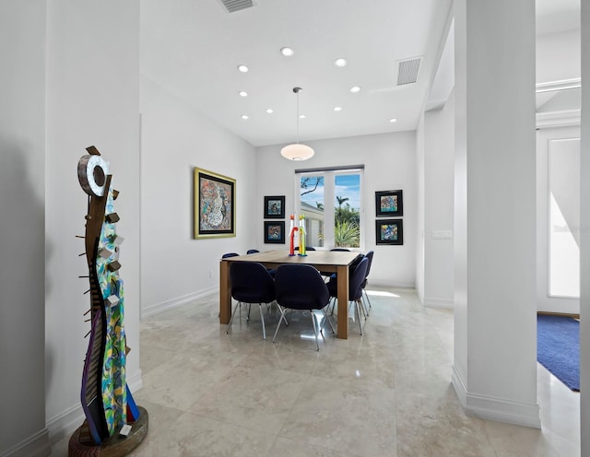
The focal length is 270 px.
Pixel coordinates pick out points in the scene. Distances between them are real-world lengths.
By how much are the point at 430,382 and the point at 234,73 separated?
3.63m

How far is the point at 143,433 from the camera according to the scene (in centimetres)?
140

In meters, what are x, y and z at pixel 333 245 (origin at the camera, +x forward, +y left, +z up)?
(5.68, -0.80, -0.36)

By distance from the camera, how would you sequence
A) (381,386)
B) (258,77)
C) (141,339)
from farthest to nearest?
(258,77)
(141,339)
(381,386)

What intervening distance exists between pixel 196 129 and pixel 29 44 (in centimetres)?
303

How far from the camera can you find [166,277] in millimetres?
3678

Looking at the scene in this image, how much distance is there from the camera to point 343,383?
1928mm

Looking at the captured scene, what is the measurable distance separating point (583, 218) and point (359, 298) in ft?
7.73

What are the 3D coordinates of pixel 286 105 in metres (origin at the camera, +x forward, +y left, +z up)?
(4.07, 0.13, 1.85)

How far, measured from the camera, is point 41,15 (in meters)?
1.32

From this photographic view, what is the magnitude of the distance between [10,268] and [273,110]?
148 inches

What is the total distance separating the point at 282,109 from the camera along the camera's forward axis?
13.8ft

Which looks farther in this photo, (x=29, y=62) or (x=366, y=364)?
(x=366, y=364)

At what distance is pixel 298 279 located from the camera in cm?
251

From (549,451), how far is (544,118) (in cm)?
384

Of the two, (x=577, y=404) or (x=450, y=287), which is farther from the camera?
(x=450, y=287)

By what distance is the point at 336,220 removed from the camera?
224 inches

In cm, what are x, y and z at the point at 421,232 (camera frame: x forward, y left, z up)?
(438, -205, -7)

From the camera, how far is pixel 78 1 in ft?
5.08

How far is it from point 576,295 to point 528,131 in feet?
10.7

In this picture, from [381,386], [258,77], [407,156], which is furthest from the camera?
[407,156]

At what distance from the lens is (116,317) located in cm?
130

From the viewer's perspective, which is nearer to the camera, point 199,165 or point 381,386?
point 381,386
